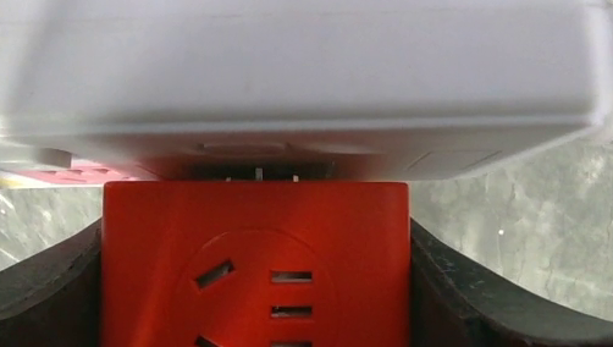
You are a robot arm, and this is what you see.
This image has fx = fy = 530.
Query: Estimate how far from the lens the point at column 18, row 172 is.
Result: 11.5 centimeters
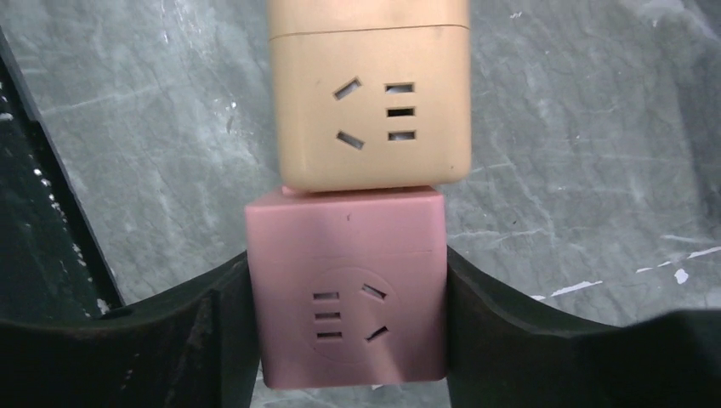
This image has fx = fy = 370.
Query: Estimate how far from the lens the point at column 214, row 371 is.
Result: 8.6 centimeters
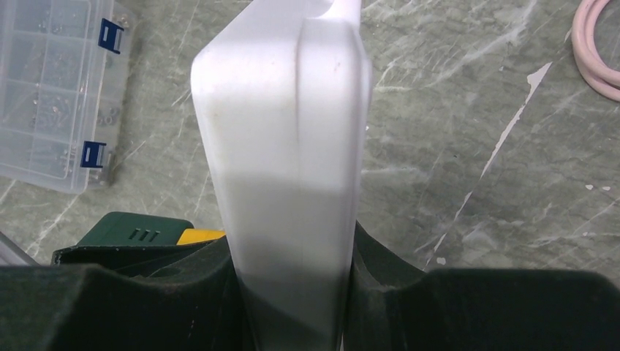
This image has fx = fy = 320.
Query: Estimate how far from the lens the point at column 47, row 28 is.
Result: 31.7 centimeters
